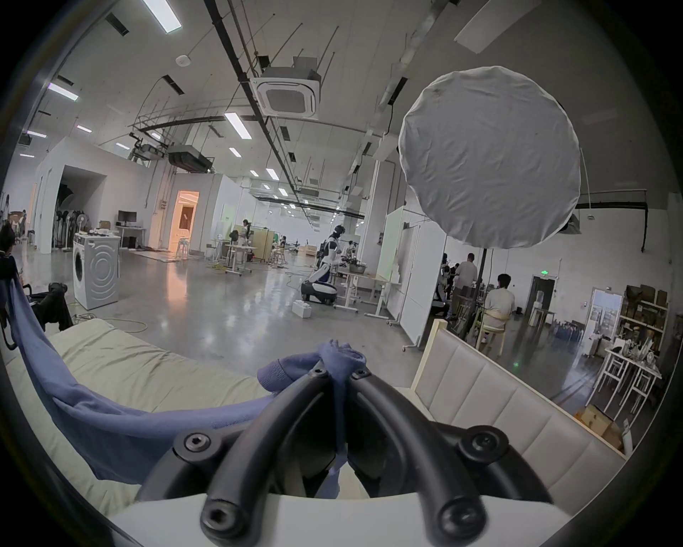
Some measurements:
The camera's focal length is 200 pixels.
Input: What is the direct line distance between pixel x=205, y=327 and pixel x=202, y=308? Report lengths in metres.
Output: 0.655 m
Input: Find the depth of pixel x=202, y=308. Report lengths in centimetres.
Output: 244.4 cm
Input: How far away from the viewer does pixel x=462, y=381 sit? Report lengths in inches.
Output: 23.3 in
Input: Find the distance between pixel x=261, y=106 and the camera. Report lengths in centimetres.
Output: 239.8 cm
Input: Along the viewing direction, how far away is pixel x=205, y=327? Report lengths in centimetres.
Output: 195.6 cm
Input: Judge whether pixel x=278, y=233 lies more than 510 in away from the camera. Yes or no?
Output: No
